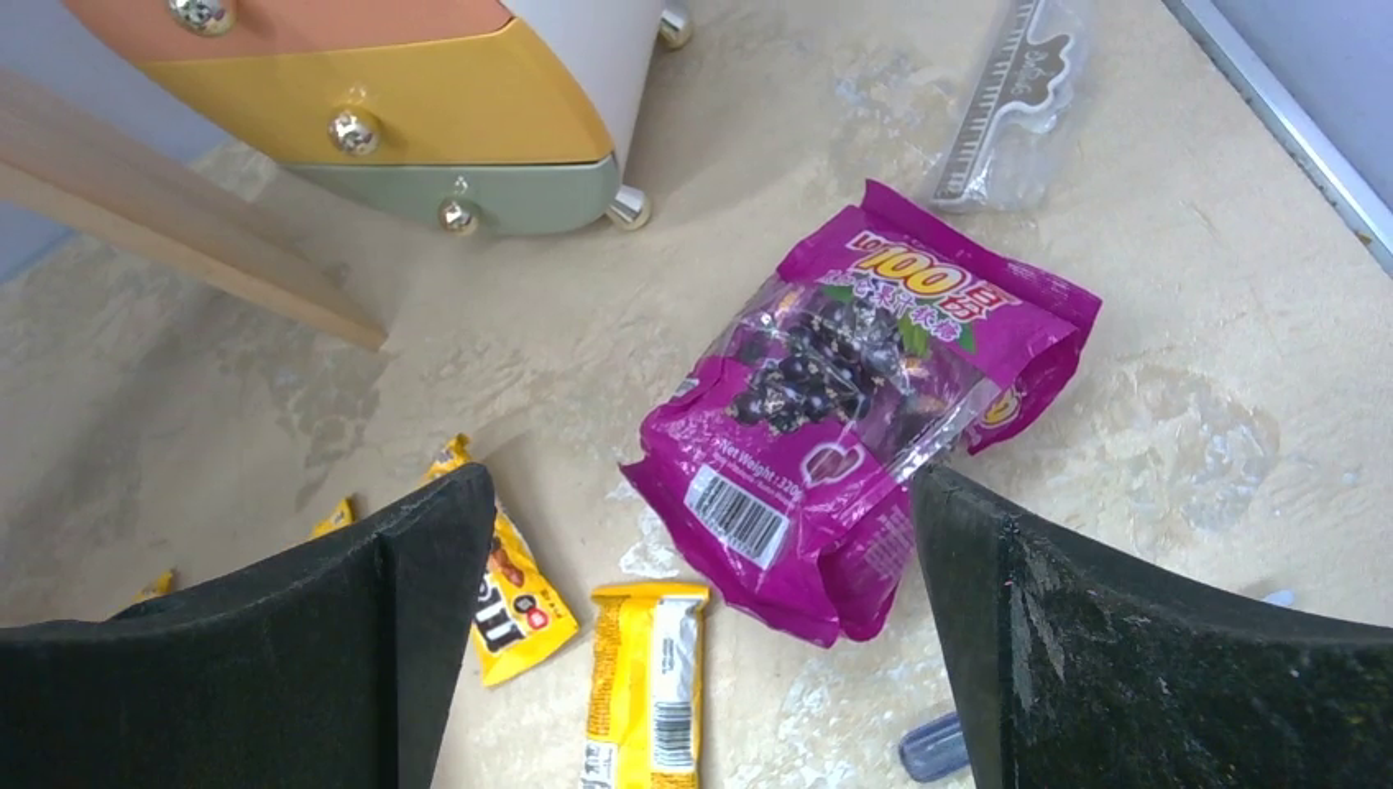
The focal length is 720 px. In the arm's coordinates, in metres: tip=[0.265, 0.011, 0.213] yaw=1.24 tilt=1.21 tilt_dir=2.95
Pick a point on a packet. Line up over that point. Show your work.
Packet: pixel (646, 682)
Going straight down, the gripper lands at: (826, 539)
Gap right in the image ~ -0.100 m
Gap up in the image ~ -0.058 m
Image right, in the arm's axes = (cos(yaw), sin(yaw)) = (cos(1.24), sin(1.24)) = (0.325, 0.946)
Image up, in the arm's axes = (-sin(yaw), cos(yaw)) = (-0.946, 0.325)
Move = gap right * image right + gap up * image up = -0.100 * (0.325, 0.946) + (-0.058) * (-0.946, 0.325) = (0.022, -0.113) m
New position = tip + move = (0.265, 0.011) + (0.022, -0.113) = (0.287, -0.102) m
Distance to move = sqrt(0.022**2 + (-0.113)**2) = 0.115 m
Lined up already (within 0.02 m)? 0.115 >= 0.02, so no
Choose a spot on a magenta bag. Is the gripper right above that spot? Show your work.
Magenta bag: pixel (897, 352)
Going straight down, the gripper lands at: (826, 539)
Gap right in the image ~ 0.031 m
Gap up in the image ~ 0.071 m
Image right, in the arm's axes = (cos(yaw), sin(yaw)) = (cos(1.24), sin(1.24)) = (0.325, 0.946)
Image up, in the arm's axes = (-sin(yaw), cos(yaw)) = (-0.946, 0.325)
Move = gap right * image right + gap up * image up = 0.031 * (0.325, 0.946) + 0.071 * (-0.946, 0.325) = (-0.057, 0.052) m
New position = tip + move = (0.265, 0.011) + (-0.057, 0.052) = (0.208, 0.063) m
Distance to move = sqrt((-0.057)**2 + 0.052**2) = 0.077 m
Lined up (within 0.02 m)? 0.077 >= 0.02, so no
